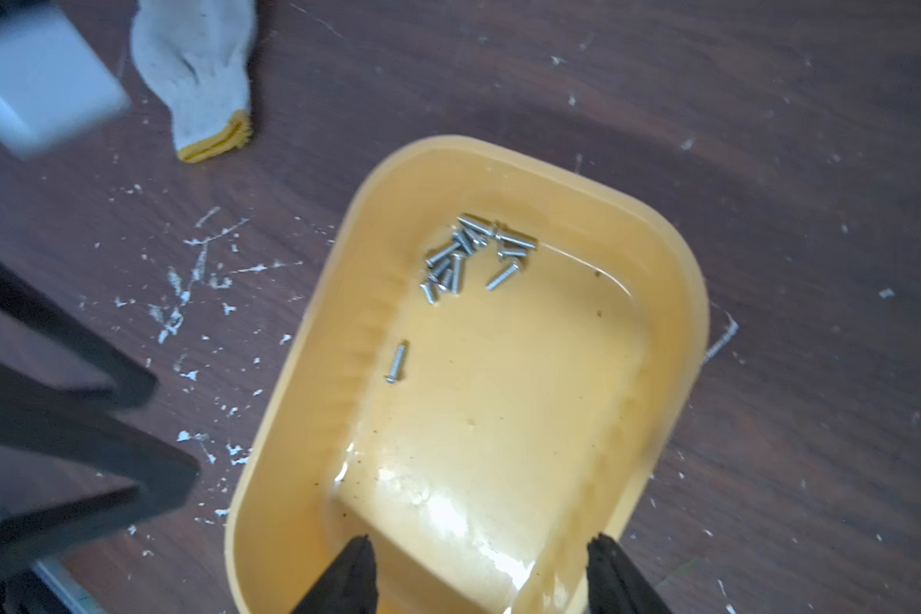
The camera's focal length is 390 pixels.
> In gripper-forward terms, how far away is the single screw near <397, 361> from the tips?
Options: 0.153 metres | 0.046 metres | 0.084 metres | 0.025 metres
0.153 metres
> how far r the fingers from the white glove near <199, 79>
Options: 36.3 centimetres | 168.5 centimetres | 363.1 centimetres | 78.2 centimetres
36.3 centimetres
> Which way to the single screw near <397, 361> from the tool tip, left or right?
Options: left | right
left
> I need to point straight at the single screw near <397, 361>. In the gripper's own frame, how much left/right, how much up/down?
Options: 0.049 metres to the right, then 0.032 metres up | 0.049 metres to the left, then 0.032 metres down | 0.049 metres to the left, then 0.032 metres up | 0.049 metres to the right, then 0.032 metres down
0.049 metres to the left, then 0.032 metres down
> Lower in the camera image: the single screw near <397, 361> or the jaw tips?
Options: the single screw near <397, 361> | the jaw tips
the jaw tips
